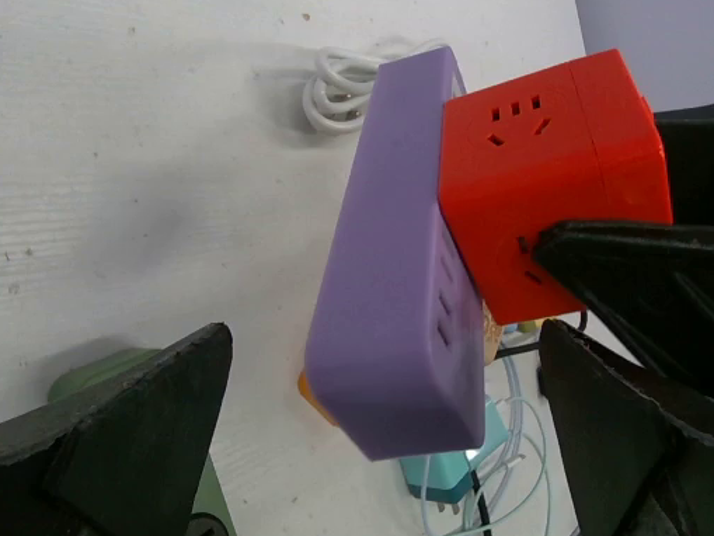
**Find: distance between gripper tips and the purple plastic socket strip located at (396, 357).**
Approx. 0.029 meters

